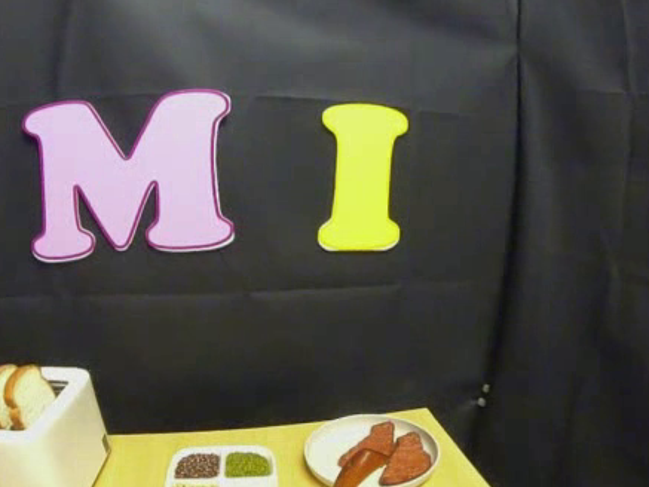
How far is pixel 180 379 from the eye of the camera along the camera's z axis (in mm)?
806

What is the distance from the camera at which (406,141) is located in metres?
0.868

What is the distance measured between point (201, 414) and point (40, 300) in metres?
0.383

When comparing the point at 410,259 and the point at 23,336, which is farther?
the point at 410,259

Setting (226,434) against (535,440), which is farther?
(535,440)

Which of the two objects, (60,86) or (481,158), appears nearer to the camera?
(60,86)

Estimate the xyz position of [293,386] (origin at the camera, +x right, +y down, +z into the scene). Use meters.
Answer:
(-0.059, 0.306, 0.866)

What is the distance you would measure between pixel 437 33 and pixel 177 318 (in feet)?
2.610

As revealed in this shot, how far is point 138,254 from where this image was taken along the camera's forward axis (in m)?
0.763

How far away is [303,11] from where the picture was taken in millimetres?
781

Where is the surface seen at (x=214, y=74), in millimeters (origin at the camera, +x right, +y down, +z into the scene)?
(-182, -329, 754)

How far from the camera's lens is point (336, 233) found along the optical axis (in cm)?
85.1

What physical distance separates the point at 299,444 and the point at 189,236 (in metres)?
0.423

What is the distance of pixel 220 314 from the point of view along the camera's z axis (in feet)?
2.667

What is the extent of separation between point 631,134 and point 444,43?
1.357 feet

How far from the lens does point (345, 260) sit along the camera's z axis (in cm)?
86.3

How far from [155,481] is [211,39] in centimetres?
80.0

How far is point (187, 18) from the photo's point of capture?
0.725m

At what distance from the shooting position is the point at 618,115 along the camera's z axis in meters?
0.770

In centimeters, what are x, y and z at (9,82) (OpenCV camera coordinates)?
(-53.4, -33.8, 65.3)

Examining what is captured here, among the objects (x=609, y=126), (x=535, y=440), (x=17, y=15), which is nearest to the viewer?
(x=17, y=15)

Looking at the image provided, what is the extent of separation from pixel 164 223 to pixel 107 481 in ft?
1.553

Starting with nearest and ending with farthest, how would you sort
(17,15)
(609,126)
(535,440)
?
(17,15), (609,126), (535,440)
